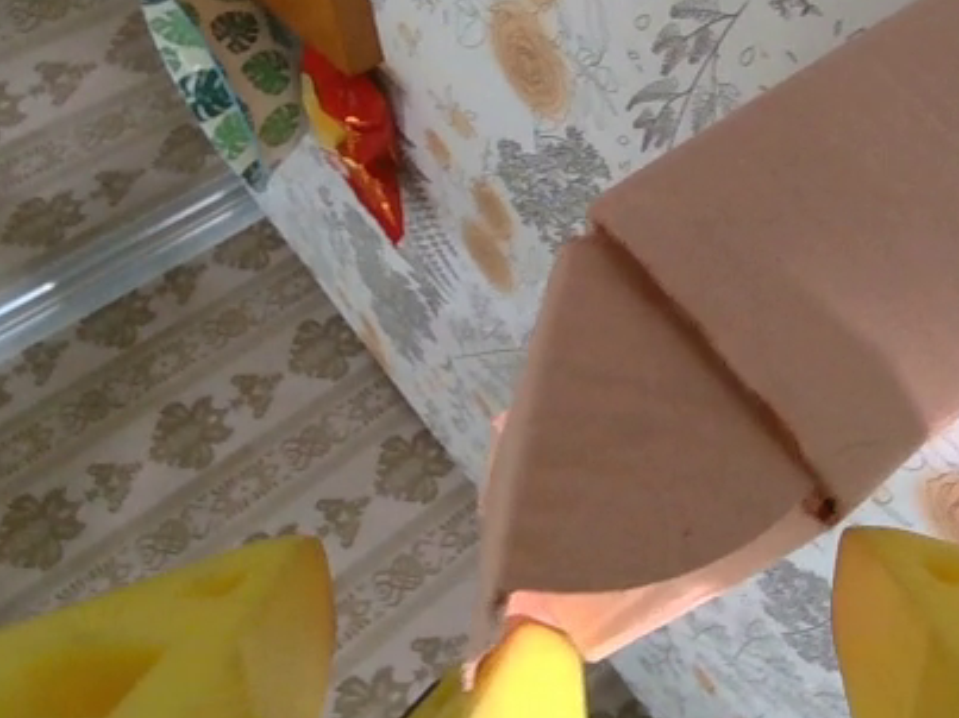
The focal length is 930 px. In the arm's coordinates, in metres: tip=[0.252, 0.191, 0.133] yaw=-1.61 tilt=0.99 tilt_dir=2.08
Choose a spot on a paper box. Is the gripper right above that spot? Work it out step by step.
Paper box: pixel (686, 417)
Where the gripper would land: (624, 547)
Offset right in the picture ≈ -0.005 m (as if seen from straight overhead; perspective puts the point's pixel right of the landing spot)
Offset up in the picture ≈ 0.005 m
Picture right, in the arm's axes = (cos(yaw), sin(yaw)) = (cos(-1.61), sin(-1.61)) = (-0.039, -0.999)
Picture up, in the arm's axes = (-sin(yaw), cos(yaw)) = (0.999, -0.039)
Move = offset right * picture right + offset up * picture up = -0.005 * (-0.039, -0.999) + 0.005 * (0.999, -0.039) = (0.005, 0.005) m
New position = tip + move = (0.252, 0.191) + (0.005, 0.005) = (0.257, 0.196) m
Length of the move = sqrt(0.005^2 + 0.005^2) = 0.007 m
Lined up (within 0.02 m)? 0.007 < 0.02, so yes
